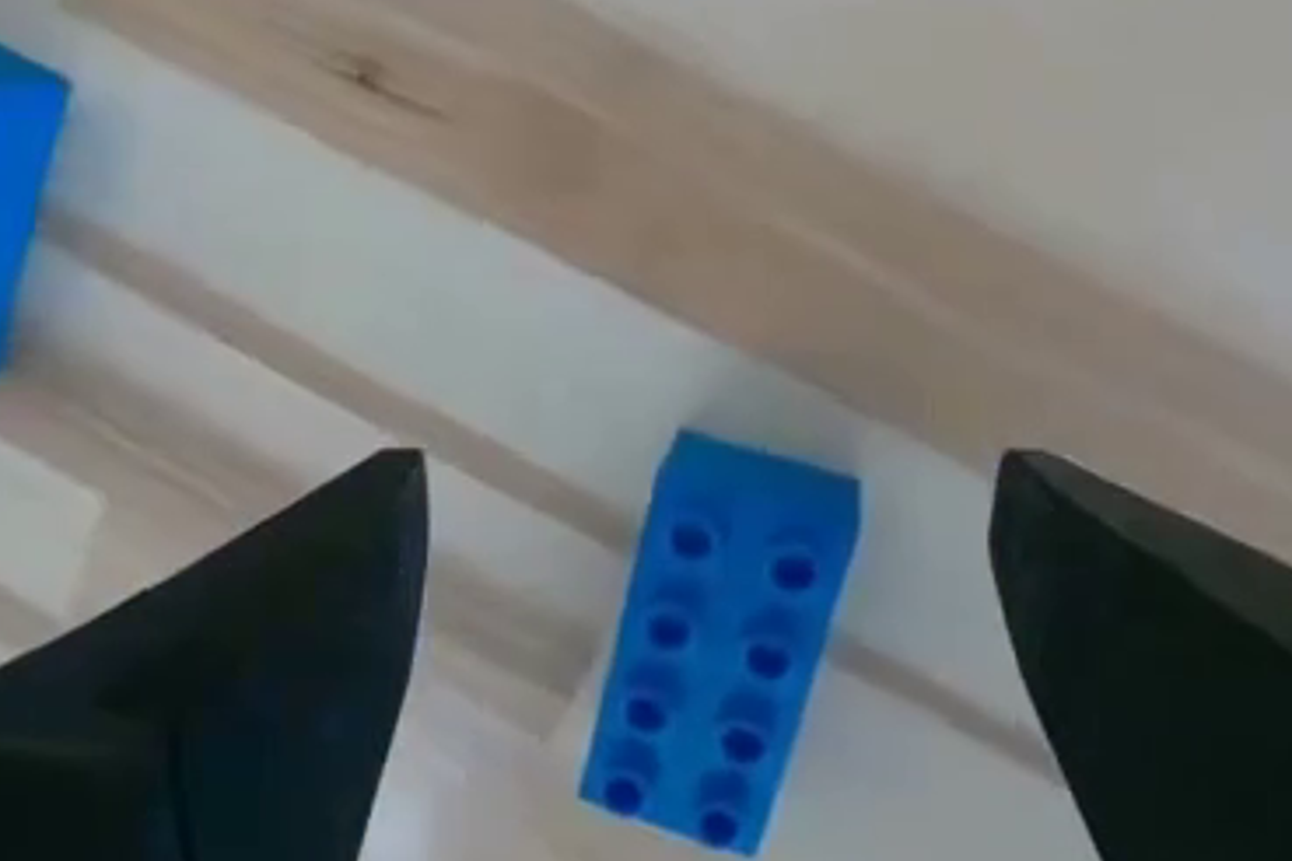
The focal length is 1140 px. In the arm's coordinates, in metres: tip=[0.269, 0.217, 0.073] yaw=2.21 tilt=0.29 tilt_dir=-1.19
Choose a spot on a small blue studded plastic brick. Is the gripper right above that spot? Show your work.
Small blue studded plastic brick: at (723, 635)
Where the gripper would land: (817, 281)
Error right in the picture: about -0.010 m
Error up in the picture: about -0.052 m
Picture right, in the arm's axes = (cos(yaw), sin(yaw)) = (cos(2.21), sin(2.21)) = (-0.597, 0.803)
Picture up, in the arm's axes = (-sin(yaw), cos(yaw)) = (-0.803, -0.597)
Move = error right * picture right + error up * picture up = -0.010 * (-0.597, 0.803) + (-0.052) * (-0.803, -0.597) = (0.048, 0.023) m
New position = tip + move = (0.269, 0.217) + (0.048, 0.023) = (0.317, 0.240) m
Distance to move = sqrt(0.048^2 + 0.023^2) = 0.053 m
Lined up (within 0.02 m)? 0.053 >= 0.02, so no
